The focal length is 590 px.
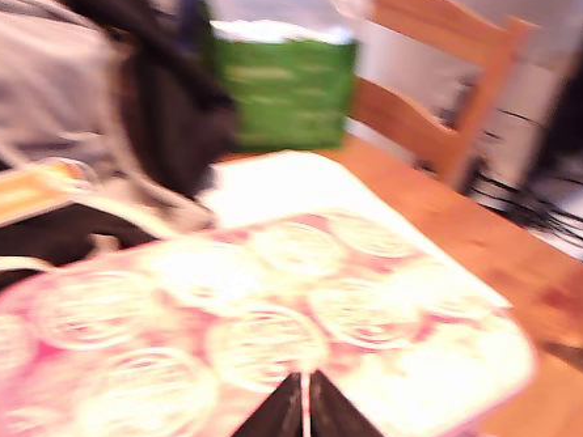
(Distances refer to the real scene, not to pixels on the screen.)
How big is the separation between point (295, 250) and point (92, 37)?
1.034 ft

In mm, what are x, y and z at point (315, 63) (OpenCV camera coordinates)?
(25, -166, 652)

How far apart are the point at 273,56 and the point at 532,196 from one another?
1.029 m

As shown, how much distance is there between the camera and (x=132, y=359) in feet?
0.871

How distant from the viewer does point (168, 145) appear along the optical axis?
1.768 feet

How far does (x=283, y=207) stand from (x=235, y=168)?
0.287ft

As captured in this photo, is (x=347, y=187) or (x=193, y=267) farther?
(x=347, y=187)

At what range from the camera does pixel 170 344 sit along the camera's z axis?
275 mm

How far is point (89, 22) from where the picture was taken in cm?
56.4

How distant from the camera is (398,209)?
62.9 cm

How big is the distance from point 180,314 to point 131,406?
0.058 metres

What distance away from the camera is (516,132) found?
55.66 inches

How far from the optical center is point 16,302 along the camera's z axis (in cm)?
29.2

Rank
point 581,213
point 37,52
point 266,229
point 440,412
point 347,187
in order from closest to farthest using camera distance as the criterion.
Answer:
1. point 440,412
2. point 266,229
3. point 37,52
4. point 347,187
5. point 581,213

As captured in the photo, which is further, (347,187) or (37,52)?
(347,187)

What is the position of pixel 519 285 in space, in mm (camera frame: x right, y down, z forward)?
(209, 62, 544)

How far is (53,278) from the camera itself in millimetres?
308

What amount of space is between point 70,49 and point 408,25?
45.3 cm

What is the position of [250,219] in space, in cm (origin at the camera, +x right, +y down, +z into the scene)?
(-3.9, 0.1, 56.5)

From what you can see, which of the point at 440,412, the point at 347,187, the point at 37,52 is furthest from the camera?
the point at 347,187

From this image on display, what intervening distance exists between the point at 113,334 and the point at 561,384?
337 mm

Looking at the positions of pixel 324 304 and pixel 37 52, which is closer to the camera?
pixel 324 304

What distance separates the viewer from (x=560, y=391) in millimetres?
433
